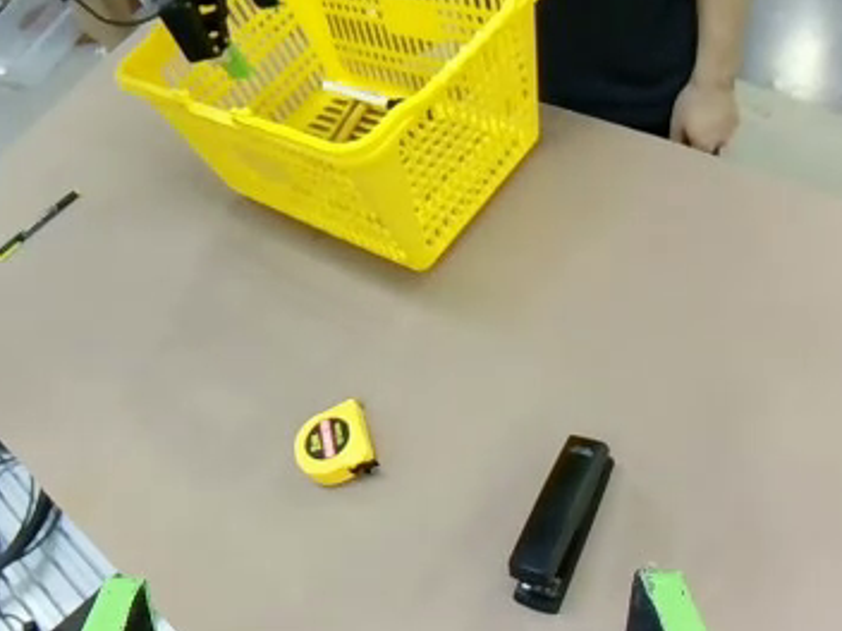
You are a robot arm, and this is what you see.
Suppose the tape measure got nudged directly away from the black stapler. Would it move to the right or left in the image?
Left
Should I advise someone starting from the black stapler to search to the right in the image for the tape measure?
No
